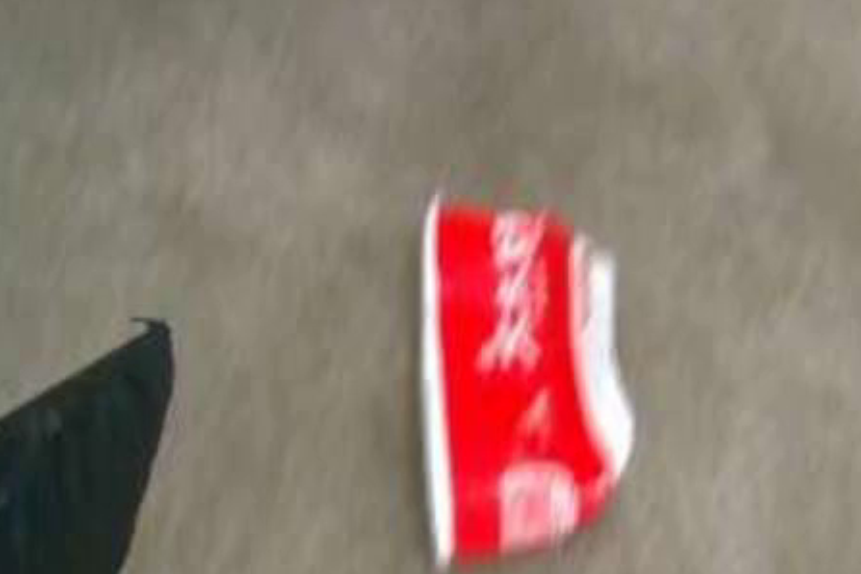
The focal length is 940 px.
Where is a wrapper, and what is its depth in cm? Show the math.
Position in the image: (521, 413)
Endpoints: (420, 385), (620, 375)
Apparent span = √((620 − 420)² + (385 − 375)²) = 200 px
Physical span ≈ 11.0 cm
Distance = focal length × physical span ÷ apparent span = 940 × 11.0 ÷ 200 = 51.7 cm
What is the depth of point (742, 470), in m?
0.58
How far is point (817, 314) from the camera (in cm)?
66.1
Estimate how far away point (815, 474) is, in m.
0.60
